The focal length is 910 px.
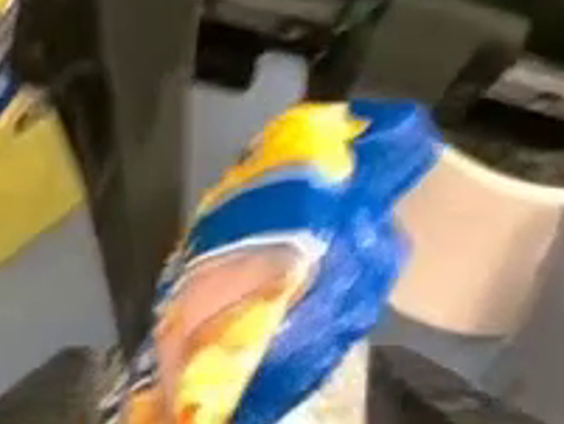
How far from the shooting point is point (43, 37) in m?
0.17

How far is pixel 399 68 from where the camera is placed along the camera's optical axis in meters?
0.17

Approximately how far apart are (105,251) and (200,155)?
281 mm

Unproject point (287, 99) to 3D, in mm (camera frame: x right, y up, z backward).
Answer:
(1, 60, -506)

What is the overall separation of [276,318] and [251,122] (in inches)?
14.36

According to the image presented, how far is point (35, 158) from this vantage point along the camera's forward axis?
1.006 ft

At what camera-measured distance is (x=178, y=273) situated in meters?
0.13

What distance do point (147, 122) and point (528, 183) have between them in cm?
22.4

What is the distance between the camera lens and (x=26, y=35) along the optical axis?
17.7cm

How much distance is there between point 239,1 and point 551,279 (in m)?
0.19

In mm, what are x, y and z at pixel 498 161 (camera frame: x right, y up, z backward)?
(82, 19, -371)

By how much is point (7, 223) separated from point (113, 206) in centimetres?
18.0

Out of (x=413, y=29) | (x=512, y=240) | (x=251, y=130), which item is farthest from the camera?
(x=251, y=130)

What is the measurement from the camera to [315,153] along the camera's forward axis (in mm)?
141

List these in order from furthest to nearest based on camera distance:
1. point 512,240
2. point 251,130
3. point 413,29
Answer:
1. point 251,130
2. point 512,240
3. point 413,29

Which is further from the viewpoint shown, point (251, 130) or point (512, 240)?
point (251, 130)

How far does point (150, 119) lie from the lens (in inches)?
6.10

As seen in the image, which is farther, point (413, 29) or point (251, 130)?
point (251, 130)

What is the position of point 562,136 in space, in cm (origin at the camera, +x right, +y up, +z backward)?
(6.3, 1.7, -22.1)

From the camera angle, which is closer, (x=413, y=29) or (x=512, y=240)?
(x=413, y=29)

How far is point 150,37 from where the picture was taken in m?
0.16

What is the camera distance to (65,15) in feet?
0.56
